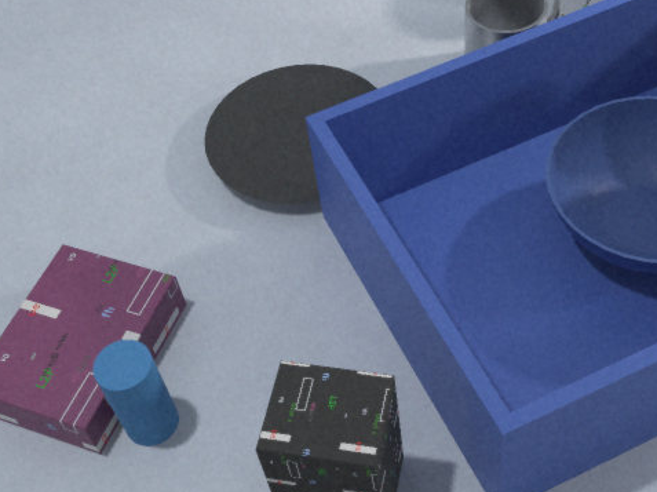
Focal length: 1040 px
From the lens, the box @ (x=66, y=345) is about 78.3 cm away.
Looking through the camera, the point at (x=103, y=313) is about 79.8 cm away.
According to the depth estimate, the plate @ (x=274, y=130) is 94.7 cm from the camera.
